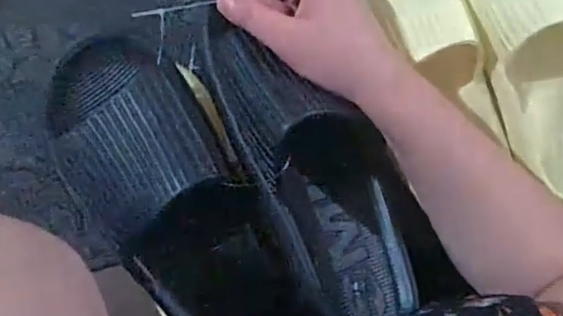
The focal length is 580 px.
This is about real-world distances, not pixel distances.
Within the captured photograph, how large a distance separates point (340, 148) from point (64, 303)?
0.22m

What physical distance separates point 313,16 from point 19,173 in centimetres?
29.8

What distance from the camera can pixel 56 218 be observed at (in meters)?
0.49

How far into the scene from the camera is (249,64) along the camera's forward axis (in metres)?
0.37

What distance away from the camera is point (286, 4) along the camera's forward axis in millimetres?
391

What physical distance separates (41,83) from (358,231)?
0.30 meters

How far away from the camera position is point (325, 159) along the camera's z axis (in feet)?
1.35

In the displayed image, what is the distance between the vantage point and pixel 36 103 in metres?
0.51

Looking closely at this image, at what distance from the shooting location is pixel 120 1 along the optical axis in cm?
51.8

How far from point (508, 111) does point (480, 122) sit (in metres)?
0.02

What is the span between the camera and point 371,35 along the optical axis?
36.5cm

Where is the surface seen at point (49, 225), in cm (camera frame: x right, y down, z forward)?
(-19.4, 5.7, 49.5)

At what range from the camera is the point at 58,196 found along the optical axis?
0.50 m

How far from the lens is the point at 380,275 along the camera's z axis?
403 mm

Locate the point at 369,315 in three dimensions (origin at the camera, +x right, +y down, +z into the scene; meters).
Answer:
(0.061, 0.108, 0.388)

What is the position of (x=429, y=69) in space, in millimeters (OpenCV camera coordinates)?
(111, -66, 425)
